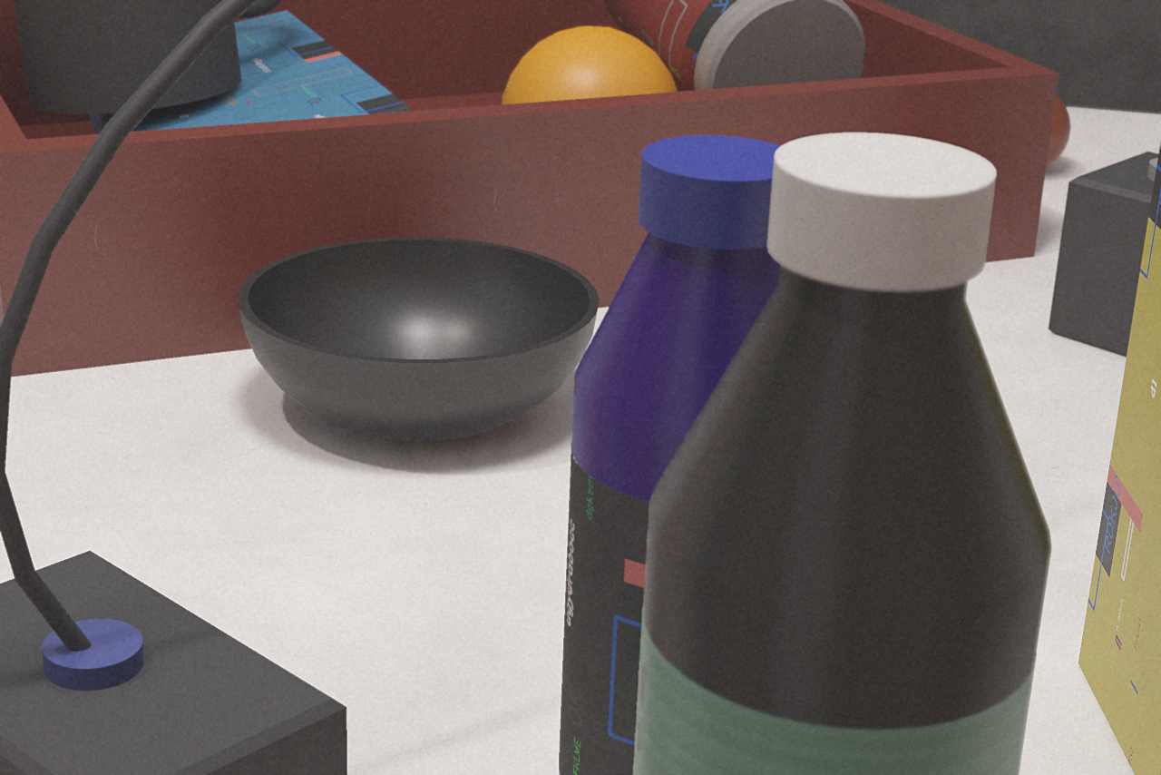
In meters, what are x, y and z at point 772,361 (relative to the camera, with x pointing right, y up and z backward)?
(0.026, 0.004, -0.270)

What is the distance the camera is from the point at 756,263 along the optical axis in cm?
36.4

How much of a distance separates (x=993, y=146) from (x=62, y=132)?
41.5 cm

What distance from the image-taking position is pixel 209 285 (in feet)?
2.14

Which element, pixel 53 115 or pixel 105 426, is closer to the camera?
pixel 105 426

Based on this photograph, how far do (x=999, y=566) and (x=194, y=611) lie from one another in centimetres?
28.4

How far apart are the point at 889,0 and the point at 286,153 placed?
1.897 feet

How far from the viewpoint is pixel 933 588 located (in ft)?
0.86

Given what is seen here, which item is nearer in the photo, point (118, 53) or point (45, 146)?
point (45, 146)

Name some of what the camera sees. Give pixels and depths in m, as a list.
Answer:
- bottle (850,499): 0.263 m

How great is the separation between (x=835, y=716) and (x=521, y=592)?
0.26 meters

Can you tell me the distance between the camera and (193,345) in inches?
25.92

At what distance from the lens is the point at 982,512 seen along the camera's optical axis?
26.8 cm

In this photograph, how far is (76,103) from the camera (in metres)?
0.74

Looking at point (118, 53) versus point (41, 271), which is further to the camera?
point (118, 53)

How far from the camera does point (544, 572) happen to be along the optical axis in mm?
529

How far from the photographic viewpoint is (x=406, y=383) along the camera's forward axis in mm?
562

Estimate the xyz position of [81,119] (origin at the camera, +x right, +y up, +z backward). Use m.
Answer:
(-0.230, 0.123, -0.904)
